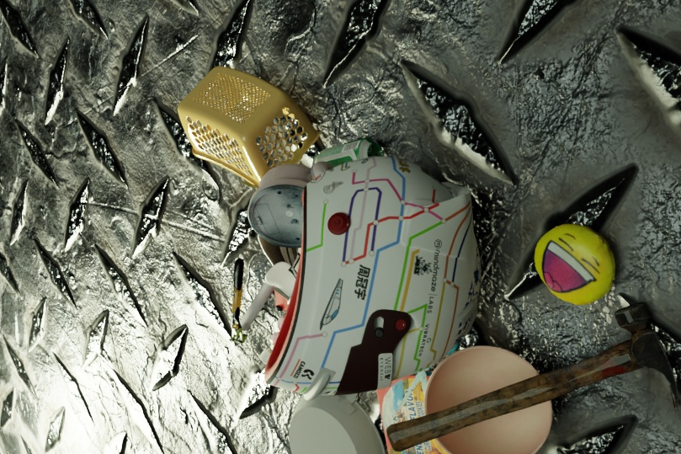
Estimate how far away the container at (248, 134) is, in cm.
114.9
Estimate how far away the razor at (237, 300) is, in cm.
130.8
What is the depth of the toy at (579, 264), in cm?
86.7
